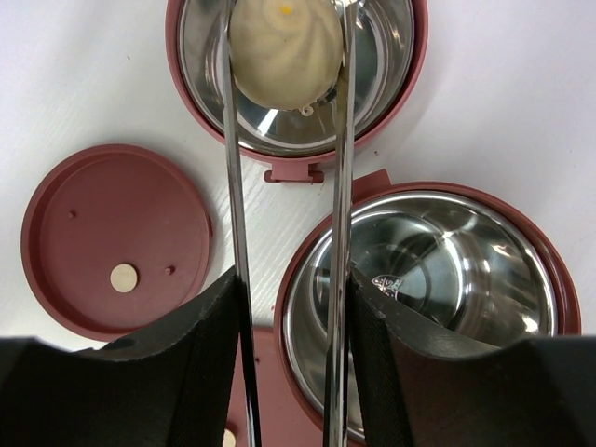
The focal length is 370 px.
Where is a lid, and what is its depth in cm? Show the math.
Pixel: (116, 235)
Edges: (28, 280), (199, 195)
Size in the image = √((199 − 28)² + (280 − 195)²) = 191 px
Real size ≈ 14.4 cm
Distance from the camera = focal length × real size ÷ size in the image = 370 × 14.4 ÷ 191 = 27.9 cm
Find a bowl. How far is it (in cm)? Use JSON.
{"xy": [284, 139], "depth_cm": 25.8}
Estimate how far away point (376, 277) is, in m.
0.260
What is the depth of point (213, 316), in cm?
9.8
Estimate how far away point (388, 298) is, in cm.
10.9
